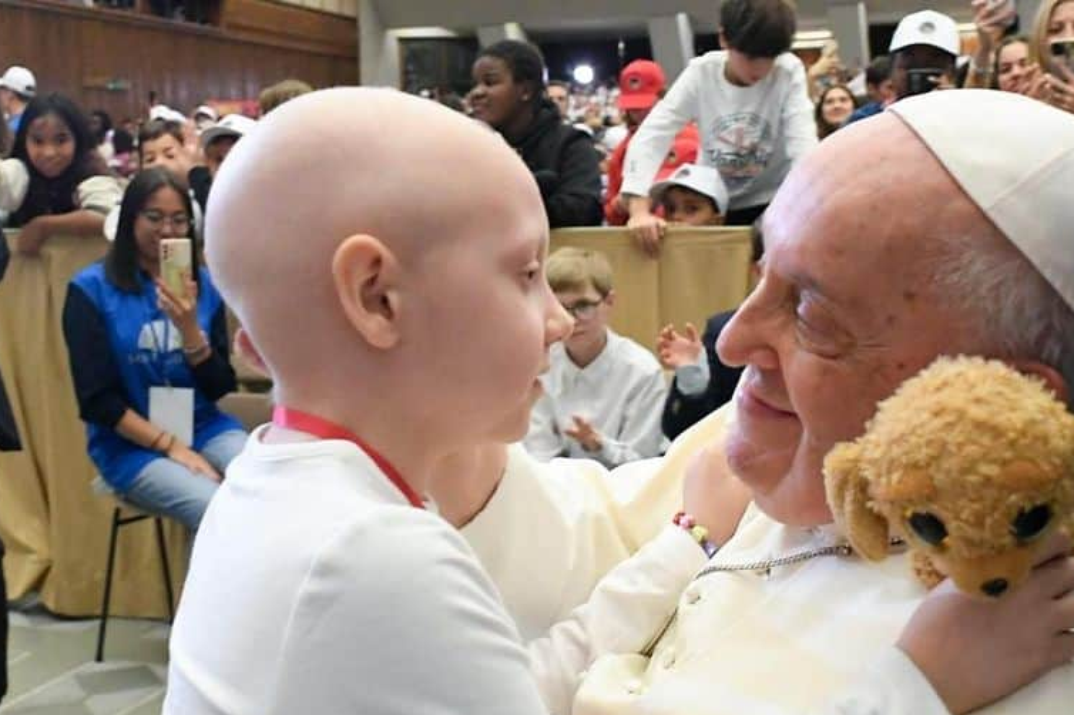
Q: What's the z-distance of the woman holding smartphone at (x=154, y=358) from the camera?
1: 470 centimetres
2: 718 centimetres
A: 1: 470 centimetres
